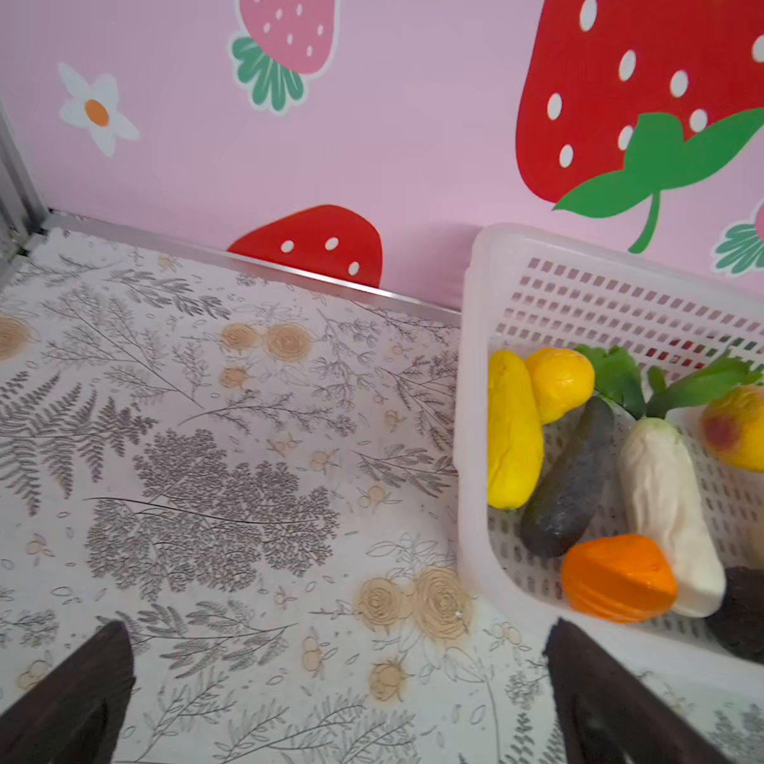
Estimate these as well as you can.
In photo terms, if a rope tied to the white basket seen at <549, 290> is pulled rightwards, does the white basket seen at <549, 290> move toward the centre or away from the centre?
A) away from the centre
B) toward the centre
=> A
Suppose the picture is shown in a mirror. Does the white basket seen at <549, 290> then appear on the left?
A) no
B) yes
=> B
